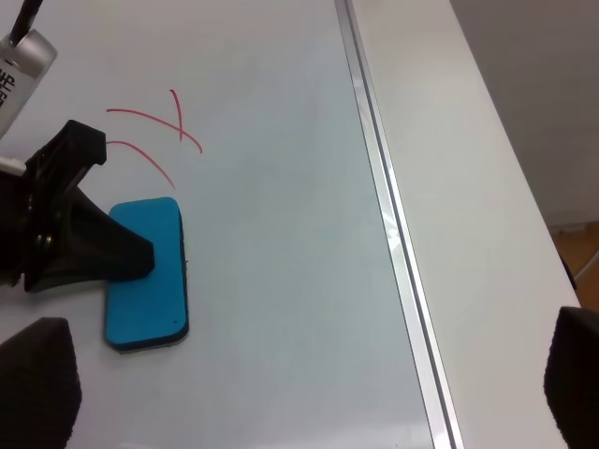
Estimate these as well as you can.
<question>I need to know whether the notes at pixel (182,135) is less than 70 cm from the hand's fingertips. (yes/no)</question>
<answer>Yes.</answer>
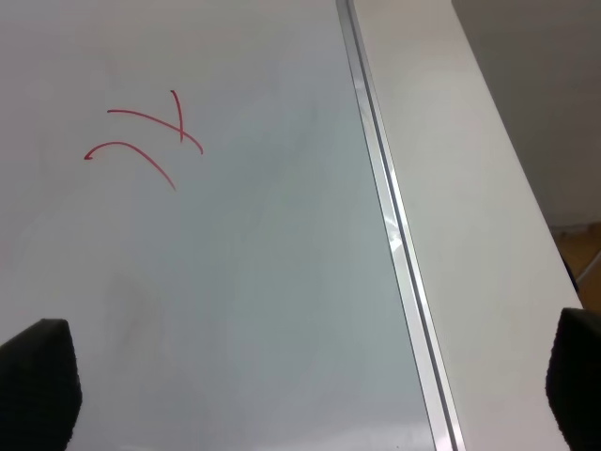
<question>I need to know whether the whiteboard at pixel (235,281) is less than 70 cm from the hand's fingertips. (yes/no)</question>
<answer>Yes.</answer>
